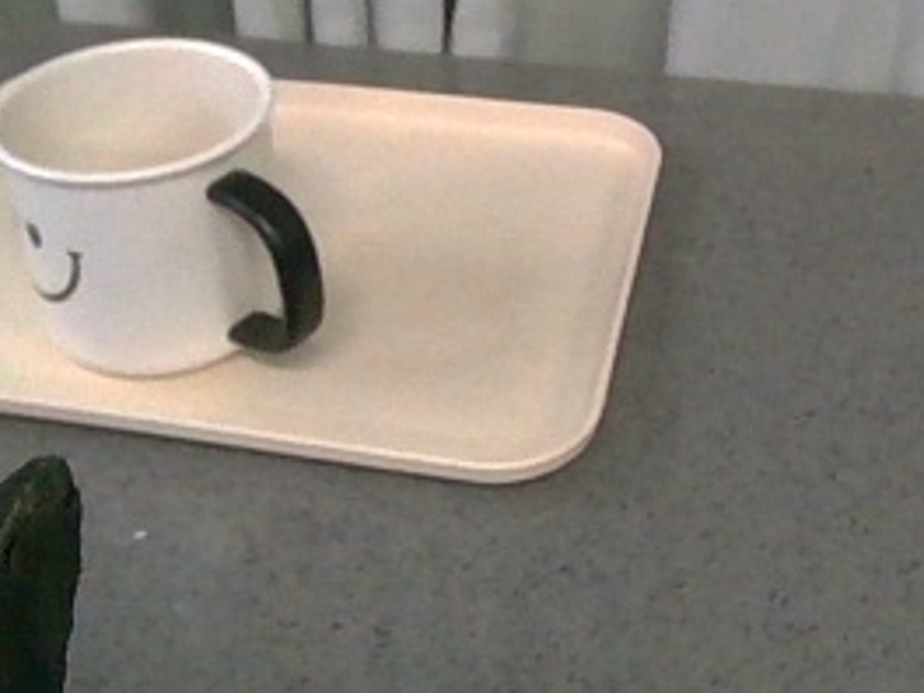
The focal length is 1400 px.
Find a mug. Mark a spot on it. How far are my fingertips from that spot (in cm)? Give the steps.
Where the fingertips would meet: pixel (653, 508), depth ≈ 10.0 cm
Mug: pixel (173, 250), depth ≈ 44.4 cm
Ahead = object depth - fingertip depth = 44.4 - 10.0 = 34.4 cm
Right of the fingertips ≈ -12.6 cm
Down from the fingertips ≈ -0.5 cm
Total distance = √(ahead² + right² + down²) = √(34.4² + (-12.6)² + (-0.5)²) = 36.6 cm
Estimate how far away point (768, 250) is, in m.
0.552
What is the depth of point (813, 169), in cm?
60.6
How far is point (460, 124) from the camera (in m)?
0.630
